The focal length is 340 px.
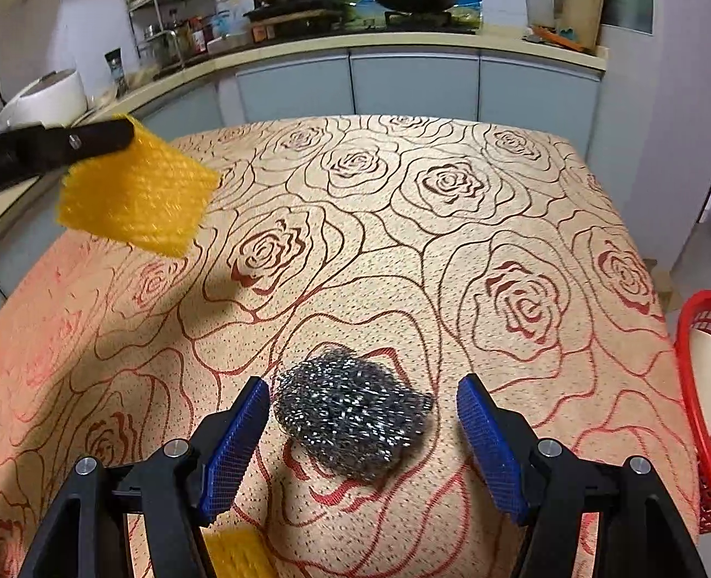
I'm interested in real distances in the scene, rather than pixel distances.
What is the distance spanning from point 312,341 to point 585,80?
3.430 ft

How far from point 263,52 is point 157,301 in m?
0.927

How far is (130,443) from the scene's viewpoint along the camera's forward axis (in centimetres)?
13.8

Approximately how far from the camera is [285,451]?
0.135 m

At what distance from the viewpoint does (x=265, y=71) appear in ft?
2.747

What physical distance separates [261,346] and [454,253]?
0.133 m

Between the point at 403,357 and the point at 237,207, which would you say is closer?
the point at 403,357

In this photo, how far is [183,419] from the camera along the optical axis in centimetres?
14.8

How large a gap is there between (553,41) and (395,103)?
554 mm

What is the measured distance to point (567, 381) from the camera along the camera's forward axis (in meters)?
0.140

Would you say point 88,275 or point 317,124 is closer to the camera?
point 88,275

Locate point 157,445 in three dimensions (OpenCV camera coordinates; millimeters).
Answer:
(-102, 79, 138)

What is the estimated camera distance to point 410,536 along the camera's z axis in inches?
4.09

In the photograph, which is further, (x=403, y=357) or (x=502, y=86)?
(x=502, y=86)

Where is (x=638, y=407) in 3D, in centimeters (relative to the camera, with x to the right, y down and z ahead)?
(14.6, 6.0, 12.0)

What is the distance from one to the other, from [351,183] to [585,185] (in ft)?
0.766

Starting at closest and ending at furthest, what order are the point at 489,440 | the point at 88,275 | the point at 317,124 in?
the point at 489,440
the point at 88,275
the point at 317,124

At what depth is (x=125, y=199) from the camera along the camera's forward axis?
134mm

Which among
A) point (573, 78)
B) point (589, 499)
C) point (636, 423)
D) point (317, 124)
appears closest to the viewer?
point (589, 499)

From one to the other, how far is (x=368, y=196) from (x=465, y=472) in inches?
8.59

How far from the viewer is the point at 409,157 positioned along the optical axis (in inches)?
12.65

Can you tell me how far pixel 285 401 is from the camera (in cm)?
12.1

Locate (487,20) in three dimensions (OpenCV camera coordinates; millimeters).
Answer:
(529, -1109, 978)
